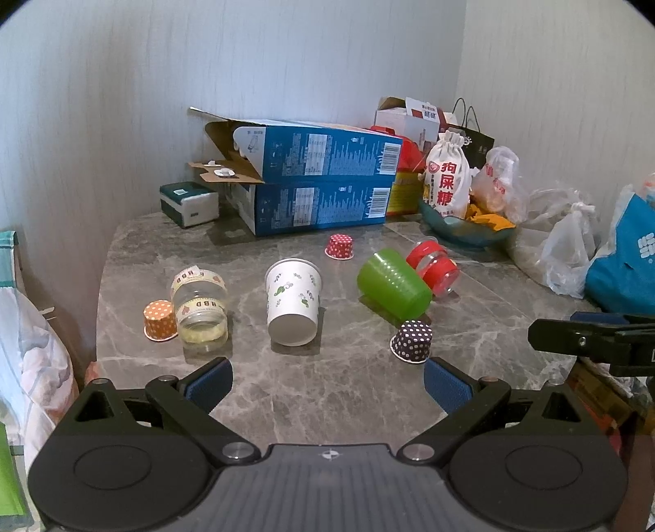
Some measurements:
Query: The dotted cupcake liner at (411,341) is how far from the red-banded cup at (433,265)? (in mm)
Result: Roughly 153 mm in a straight line.
Query: What is the direct line distance between the white paper cup at (293,303) and the green cup at (394,284)? (in mm)
Result: Around 129 mm.
Query: what depth is the counter at (327,392) at
(in mm)
Result: Roughly 278 mm.
Query: What's farther from the viewpoint: the spot at pixel (186,499) or the white paper cup at (293,303)?
Result: The farther one is the white paper cup at (293,303).
Query: Camera distance of the red-banded cup at (433,265)? (in mm)
Result: It's roughly 419 mm from the lens.
Query: Order the dotted cupcake liner at (411,341) and the green cup at (394,284) by distance to the camera: which is closest?
Result: The nearer one is the dotted cupcake liner.
Query: Depth to the spot at pixel (135,431), please. (in mm)
Result: 60 mm from the camera.
